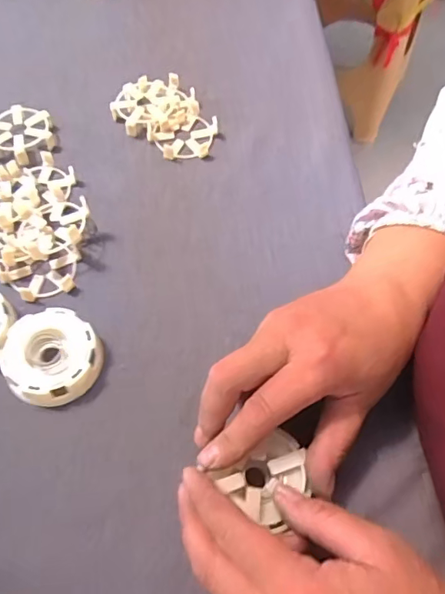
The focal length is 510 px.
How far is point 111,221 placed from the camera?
1.369 feet

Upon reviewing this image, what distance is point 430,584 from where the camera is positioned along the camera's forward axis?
23.1 centimetres

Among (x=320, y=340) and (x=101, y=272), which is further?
(x=101, y=272)

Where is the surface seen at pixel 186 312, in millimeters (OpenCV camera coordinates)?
(-28, 12, 371)

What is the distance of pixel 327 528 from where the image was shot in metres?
0.257

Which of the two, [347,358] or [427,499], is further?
[427,499]

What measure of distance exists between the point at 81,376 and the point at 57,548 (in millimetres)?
104

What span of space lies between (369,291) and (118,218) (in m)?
0.212

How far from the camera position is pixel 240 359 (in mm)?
286

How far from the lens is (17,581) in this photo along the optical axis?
27.3cm

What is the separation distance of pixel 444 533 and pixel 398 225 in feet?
0.627

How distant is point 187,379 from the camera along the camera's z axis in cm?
34.2

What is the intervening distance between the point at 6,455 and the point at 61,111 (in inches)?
13.50

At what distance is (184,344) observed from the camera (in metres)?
0.357

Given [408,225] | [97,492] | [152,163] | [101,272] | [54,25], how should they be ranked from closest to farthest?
[97,492]
[408,225]
[101,272]
[152,163]
[54,25]

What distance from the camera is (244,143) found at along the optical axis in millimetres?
480

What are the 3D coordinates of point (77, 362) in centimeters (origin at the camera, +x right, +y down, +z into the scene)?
(-9.8, 4.5, 33.1)

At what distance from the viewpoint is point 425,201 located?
348 mm

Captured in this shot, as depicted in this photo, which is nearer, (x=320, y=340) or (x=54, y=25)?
(x=320, y=340)

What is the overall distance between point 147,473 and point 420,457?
0.170 metres

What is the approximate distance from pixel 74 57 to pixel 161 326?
0.346m

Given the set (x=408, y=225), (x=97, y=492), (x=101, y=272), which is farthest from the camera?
(x=101, y=272)

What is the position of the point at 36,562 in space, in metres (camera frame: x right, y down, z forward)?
(-0.108, 0.154, 0.279)
